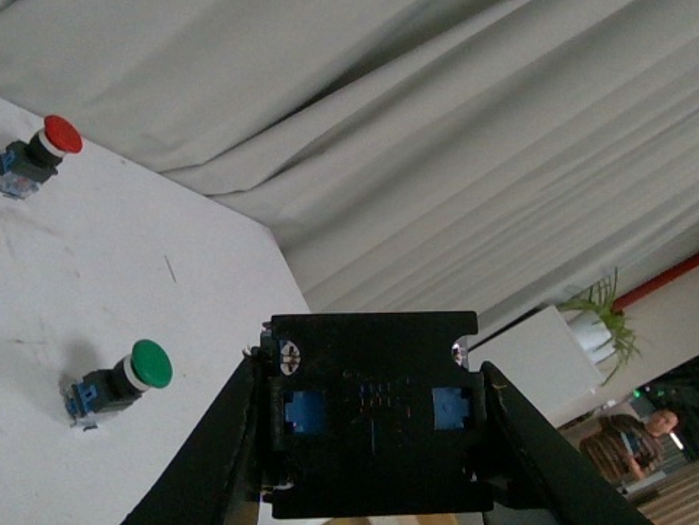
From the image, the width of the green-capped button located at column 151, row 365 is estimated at 3.7 cm.
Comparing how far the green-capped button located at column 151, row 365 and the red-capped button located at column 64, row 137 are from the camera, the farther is the red-capped button.
